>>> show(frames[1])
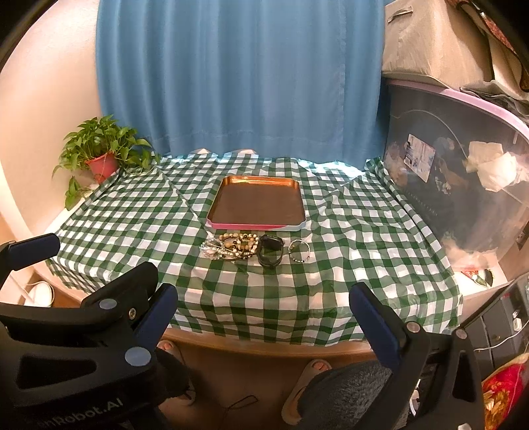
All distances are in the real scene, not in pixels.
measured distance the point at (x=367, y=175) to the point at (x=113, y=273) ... 92.9 cm
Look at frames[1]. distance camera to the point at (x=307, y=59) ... 51.6 cm
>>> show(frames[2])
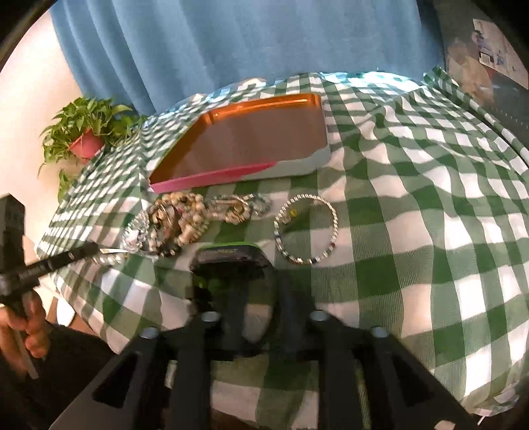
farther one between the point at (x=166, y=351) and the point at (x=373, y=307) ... the point at (x=373, y=307)
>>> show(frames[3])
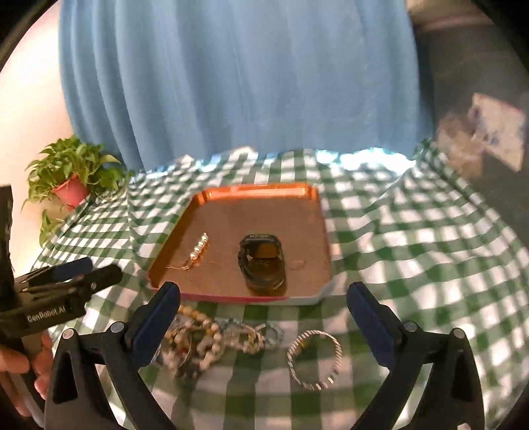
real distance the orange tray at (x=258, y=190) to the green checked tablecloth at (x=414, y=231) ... 30.1 cm
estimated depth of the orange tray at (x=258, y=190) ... 40.8 cm
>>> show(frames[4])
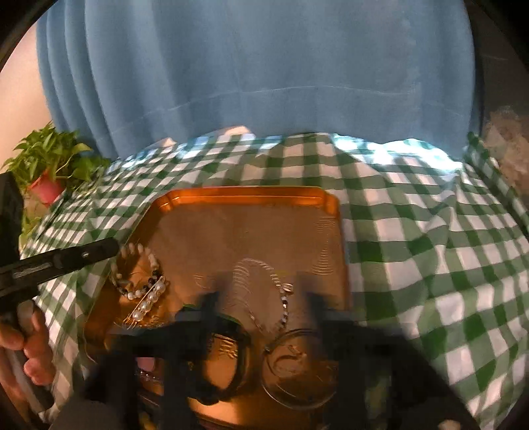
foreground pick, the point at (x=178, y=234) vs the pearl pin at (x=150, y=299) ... the pearl pin at (x=150, y=299)
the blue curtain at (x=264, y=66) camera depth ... 26.4 cm
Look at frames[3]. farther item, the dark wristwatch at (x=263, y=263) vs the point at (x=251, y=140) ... the point at (x=251, y=140)
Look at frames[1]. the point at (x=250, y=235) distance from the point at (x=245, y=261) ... 6.2 cm
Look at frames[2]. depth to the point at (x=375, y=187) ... 15.8 cm
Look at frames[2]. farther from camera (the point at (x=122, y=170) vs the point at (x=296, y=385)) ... the point at (x=122, y=170)
